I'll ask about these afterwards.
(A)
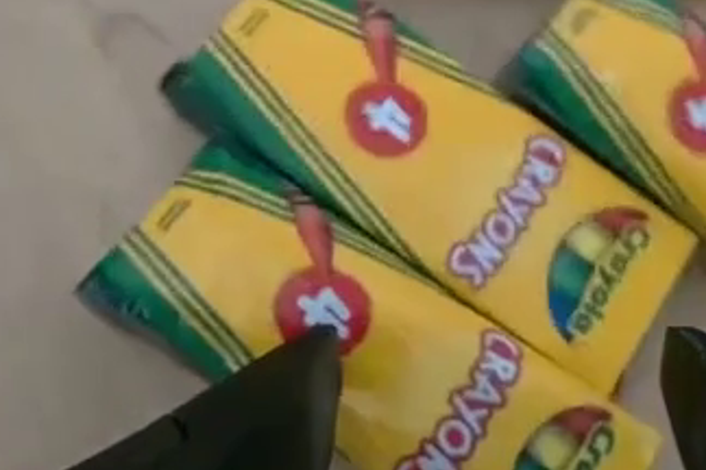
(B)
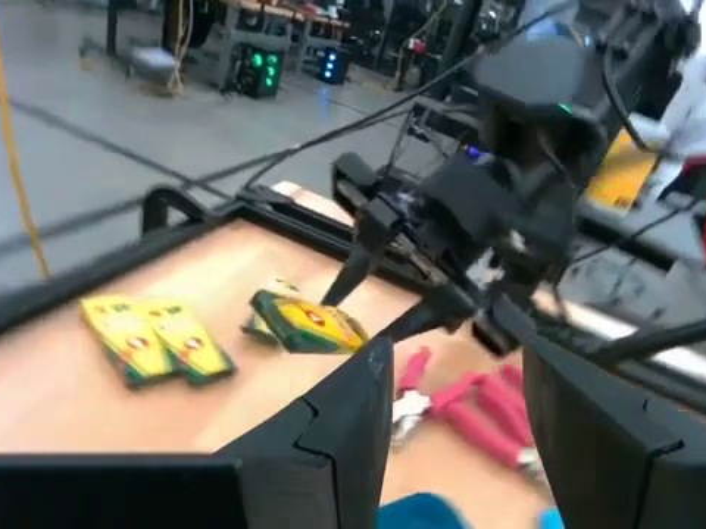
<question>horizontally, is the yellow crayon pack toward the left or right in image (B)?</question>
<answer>left</answer>
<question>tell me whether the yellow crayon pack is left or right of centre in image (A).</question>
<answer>right</answer>
